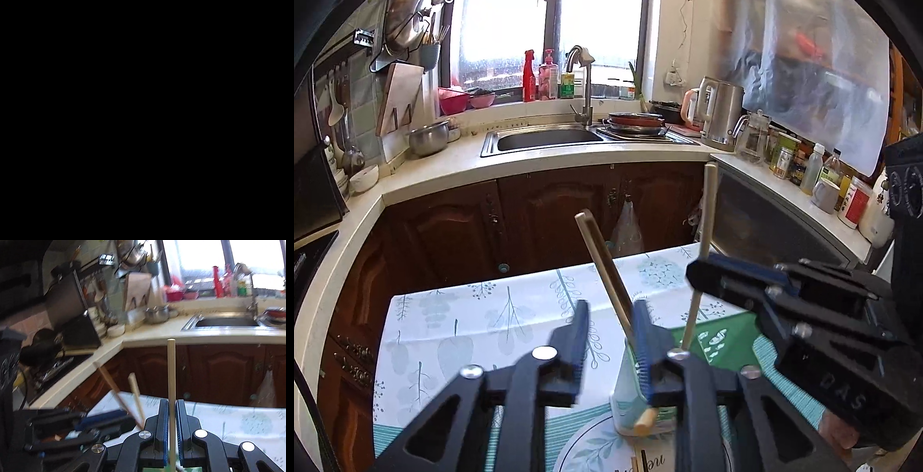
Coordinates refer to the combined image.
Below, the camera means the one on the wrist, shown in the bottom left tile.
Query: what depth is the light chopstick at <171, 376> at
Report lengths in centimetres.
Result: about 11.8 centimetres
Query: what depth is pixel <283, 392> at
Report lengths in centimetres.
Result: about 49.9 centimetres
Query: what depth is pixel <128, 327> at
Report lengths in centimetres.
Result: about 97.5 centimetres
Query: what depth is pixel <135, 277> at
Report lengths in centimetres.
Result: about 85.4 centimetres
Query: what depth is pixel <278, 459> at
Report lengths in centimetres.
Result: about 17.2 centimetres
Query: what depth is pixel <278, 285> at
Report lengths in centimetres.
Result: about 72.5 centimetres
